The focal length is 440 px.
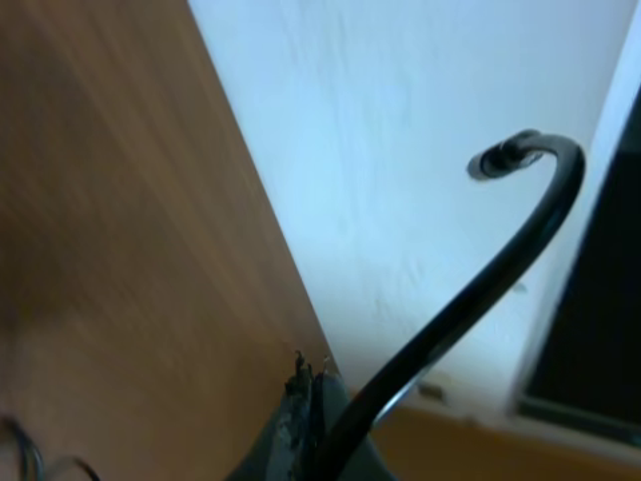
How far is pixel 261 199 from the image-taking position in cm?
57.9

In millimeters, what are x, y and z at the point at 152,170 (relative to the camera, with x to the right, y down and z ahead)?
(-153, -64, 397)

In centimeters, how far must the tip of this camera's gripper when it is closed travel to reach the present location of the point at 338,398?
1.7

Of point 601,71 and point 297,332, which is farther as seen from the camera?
point 297,332

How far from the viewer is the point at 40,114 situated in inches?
11.64

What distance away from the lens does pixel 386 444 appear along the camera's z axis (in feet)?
3.329

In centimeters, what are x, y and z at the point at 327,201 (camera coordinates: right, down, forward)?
(1.0, -5.0, 55.6)

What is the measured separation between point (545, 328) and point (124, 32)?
2.196 feet

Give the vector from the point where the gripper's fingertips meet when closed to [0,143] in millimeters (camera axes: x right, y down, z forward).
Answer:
(-203, -95, 179)

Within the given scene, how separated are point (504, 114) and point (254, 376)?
1.543 ft

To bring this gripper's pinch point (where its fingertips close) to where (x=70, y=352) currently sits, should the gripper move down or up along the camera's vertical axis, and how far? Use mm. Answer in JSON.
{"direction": "down", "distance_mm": 54}

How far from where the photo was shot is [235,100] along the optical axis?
0.481 m

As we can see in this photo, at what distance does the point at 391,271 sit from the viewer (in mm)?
630

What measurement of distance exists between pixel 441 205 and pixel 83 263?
36.2cm

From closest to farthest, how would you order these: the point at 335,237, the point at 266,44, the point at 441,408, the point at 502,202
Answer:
the point at 266,44
the point at 502,202
the point at 335,237
the point at 441,408

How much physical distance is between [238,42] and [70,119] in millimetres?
179

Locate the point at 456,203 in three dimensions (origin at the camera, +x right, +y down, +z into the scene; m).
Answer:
(0.151, -0.041, 0.481)

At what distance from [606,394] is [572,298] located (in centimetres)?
25.1

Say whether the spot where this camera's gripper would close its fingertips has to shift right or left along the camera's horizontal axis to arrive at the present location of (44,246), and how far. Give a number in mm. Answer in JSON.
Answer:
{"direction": "left", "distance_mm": 198}

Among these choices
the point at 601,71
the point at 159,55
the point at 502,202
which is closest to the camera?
the point at 601,71

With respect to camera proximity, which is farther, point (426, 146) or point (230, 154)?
point (230, 154)

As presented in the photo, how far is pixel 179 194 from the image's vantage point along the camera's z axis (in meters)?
0.433

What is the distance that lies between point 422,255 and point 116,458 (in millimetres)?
412

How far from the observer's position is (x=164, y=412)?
45.6cm

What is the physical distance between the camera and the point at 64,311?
0.333m

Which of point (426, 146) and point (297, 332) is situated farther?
point (297, 332)

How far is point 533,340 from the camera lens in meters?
0.676
